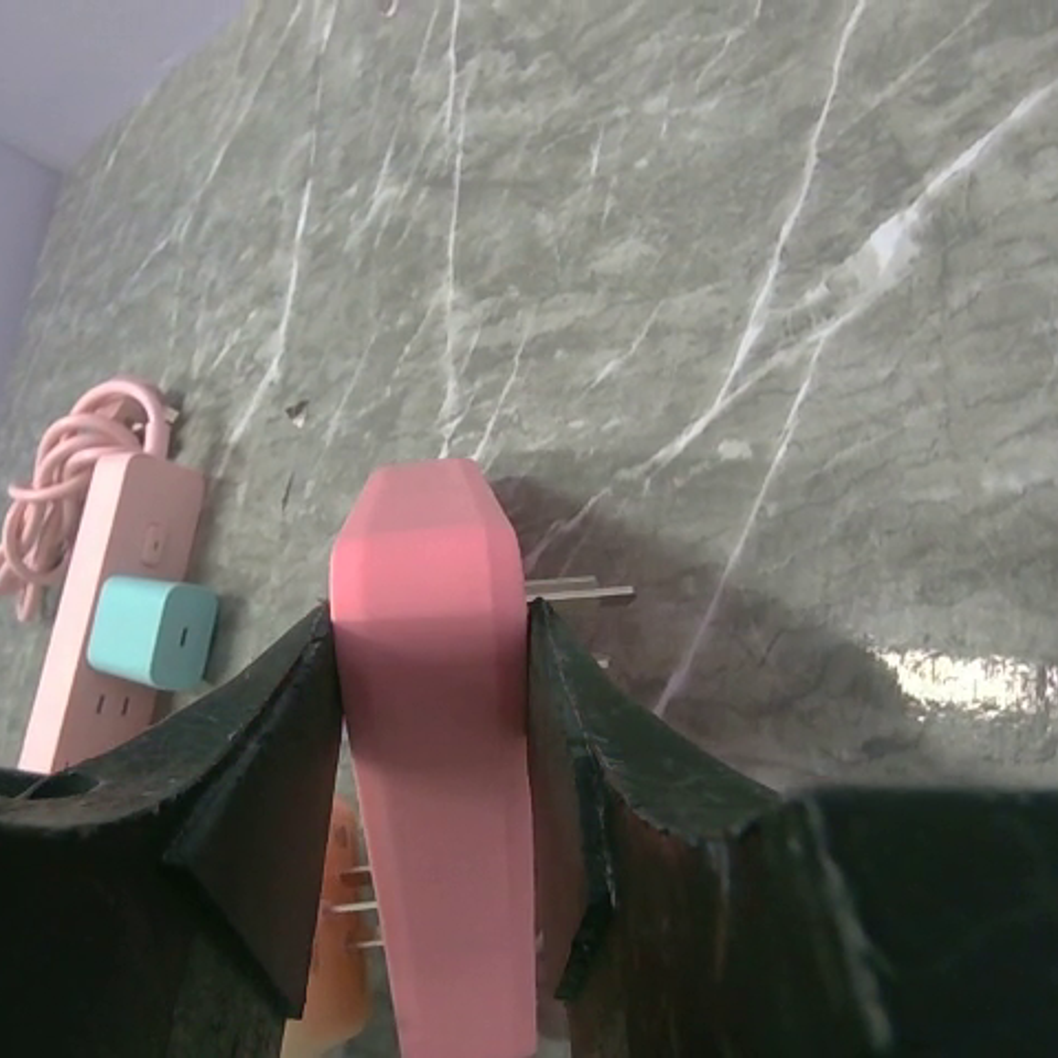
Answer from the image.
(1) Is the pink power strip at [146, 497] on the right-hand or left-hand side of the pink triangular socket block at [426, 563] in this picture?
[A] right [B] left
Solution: B
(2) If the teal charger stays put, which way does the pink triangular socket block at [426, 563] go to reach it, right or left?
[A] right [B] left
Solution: B
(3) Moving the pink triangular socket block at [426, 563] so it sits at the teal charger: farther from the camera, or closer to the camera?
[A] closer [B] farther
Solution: B
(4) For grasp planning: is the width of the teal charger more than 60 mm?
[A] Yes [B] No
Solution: B
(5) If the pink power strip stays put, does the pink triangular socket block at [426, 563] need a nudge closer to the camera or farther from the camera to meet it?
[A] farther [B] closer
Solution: A
